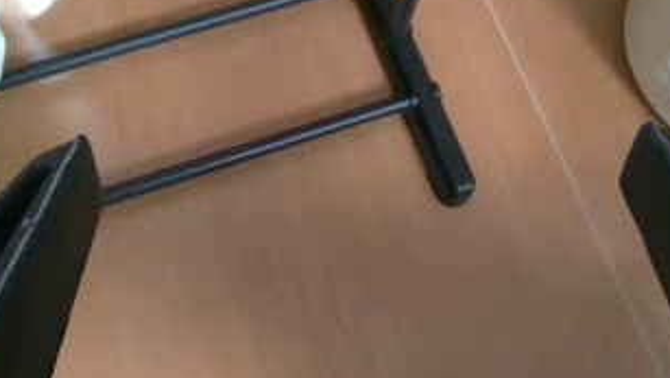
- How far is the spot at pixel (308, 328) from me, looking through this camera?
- 0.733 metres
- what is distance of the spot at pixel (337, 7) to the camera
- 0.840 metres
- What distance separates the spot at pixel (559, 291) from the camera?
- 0.763 metres
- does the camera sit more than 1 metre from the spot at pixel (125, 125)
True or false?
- False
